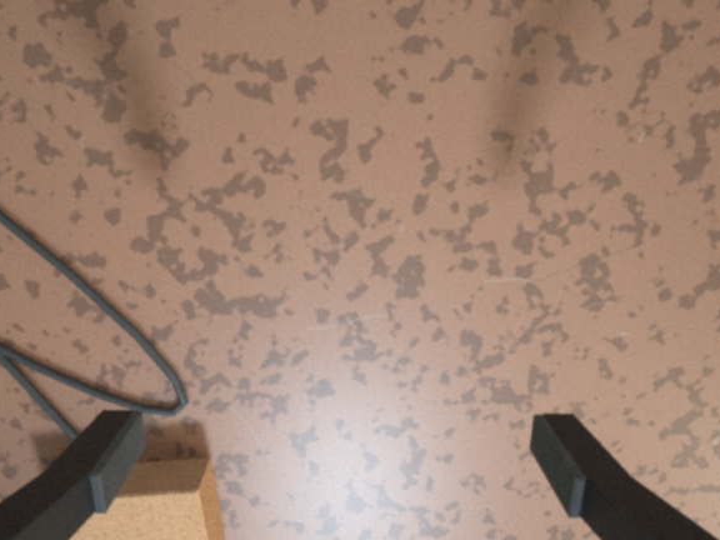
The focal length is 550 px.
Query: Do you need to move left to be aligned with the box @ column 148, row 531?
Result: Yes
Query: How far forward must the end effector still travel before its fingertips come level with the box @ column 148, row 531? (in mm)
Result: 47 millimeters
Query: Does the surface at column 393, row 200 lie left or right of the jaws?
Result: Right
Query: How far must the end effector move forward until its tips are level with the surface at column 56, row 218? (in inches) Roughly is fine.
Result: 3 inches
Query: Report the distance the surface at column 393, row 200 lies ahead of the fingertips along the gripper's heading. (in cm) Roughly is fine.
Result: 7 centimeters
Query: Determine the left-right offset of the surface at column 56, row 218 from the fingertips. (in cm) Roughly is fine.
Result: Left: 10 centimeters
